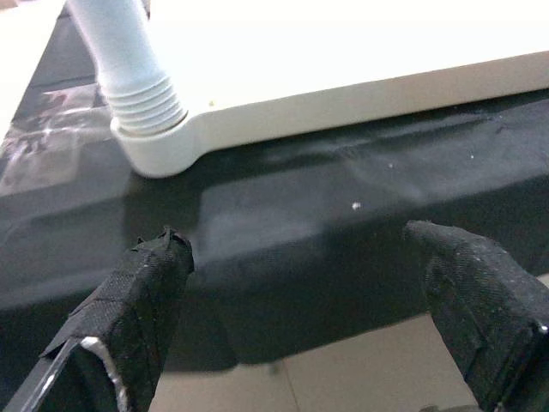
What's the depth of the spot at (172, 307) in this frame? 8.5 centimeters
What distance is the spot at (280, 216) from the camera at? 19.4 centimeters
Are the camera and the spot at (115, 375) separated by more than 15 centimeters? no
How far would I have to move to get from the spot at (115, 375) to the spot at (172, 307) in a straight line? 2.3 centimeters
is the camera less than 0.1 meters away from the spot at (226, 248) no
